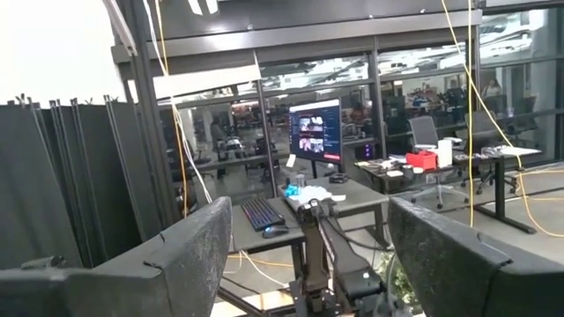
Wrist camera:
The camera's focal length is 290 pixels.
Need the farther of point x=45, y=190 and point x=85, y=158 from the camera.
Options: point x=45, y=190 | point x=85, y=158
point x=85, y=158
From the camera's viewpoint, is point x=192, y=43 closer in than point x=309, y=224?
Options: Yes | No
No
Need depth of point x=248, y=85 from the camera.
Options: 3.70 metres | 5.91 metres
3.70 metres
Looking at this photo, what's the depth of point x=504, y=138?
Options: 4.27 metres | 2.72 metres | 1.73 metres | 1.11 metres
2.72 metres
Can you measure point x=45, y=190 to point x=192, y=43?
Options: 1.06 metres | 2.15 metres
2.15 metres
